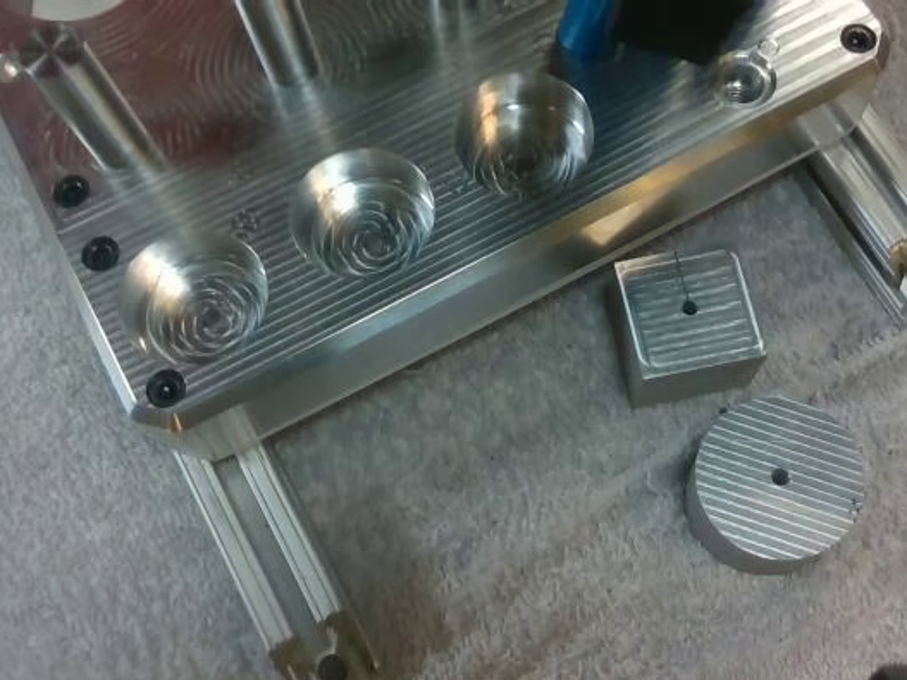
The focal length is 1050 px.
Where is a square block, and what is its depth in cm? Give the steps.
Pixel: (689, 322)
Edges: (671, 253), (702, 395)
Span in the image = sqrt((702 - 671)^2 + (395 - 253)^2) = 145 px
Real span: about 4.5 cm
Distance from the camera = focal length * real span / span in the image = 1050 * 4.5 / 145 = 32.6 cm
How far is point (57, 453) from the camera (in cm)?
33.7
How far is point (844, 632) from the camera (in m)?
0.318
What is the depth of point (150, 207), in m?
0.298
